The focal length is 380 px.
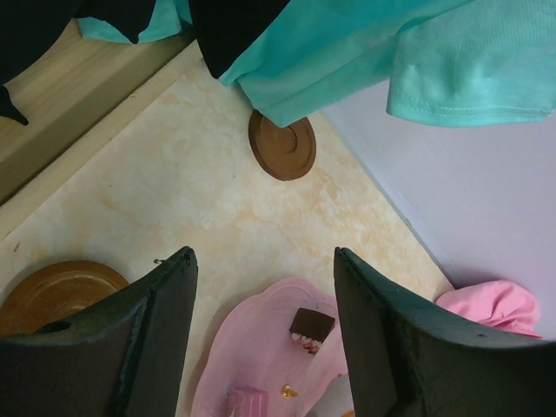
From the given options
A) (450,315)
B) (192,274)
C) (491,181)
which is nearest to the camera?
(450,315)

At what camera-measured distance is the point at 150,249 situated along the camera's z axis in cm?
36.3

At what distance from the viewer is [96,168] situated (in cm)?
34.1

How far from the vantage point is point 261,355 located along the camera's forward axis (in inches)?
16.69

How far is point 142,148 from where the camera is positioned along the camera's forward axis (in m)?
0.373

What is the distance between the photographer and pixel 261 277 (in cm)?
44.4

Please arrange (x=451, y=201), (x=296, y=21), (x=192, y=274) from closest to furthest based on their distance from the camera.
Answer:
(x=192, y=274), (x=296, y=21), (x=451, y=201)

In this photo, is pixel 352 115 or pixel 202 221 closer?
pixel 202 221

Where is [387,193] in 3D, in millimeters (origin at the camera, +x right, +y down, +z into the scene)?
(190, -27, 663)

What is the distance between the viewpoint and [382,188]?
657 mm

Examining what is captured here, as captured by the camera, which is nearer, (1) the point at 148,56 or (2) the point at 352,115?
(1) the point at 148,56

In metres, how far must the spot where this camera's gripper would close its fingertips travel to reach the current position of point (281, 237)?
0.327

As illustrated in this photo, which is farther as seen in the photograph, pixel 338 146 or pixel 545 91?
pixel 338 146

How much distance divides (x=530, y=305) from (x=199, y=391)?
0.661 metres

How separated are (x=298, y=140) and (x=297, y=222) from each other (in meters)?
0.112

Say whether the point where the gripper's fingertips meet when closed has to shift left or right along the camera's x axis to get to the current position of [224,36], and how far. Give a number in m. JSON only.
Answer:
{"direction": "left", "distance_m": 0.035}

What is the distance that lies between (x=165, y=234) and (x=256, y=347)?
6.48 inches

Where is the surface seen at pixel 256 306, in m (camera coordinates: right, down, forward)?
(-0.025, 0.112, 0.432)

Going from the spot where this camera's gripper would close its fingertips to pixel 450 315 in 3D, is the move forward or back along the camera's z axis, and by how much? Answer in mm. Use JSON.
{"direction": "back", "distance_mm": 62}

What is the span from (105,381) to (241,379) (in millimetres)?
372

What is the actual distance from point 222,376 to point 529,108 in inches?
14.21

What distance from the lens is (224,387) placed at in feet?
1.269

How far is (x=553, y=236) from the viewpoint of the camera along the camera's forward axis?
60.2cm

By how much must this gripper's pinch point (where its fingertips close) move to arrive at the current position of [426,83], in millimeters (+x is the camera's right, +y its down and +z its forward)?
(105, -103, 106)

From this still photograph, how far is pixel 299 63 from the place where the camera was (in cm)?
35.7

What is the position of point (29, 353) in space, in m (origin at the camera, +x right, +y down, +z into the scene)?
(-0.030, 0.017, 0.043)

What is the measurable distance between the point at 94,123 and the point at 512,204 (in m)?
0.594
